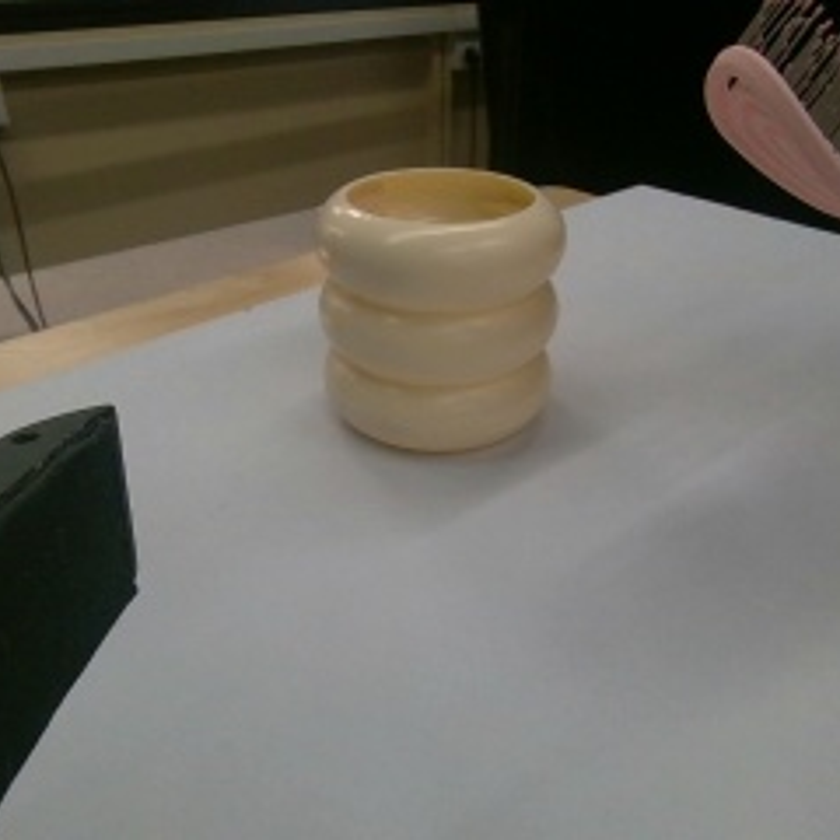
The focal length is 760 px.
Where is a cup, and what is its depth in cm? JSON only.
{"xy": [442, 236], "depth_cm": 27.9}
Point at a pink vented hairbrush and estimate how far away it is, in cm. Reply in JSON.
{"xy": [803, 110], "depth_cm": 21.7}
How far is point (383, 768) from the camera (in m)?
0.21
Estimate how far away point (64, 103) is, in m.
1.38
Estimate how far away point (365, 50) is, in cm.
171.4
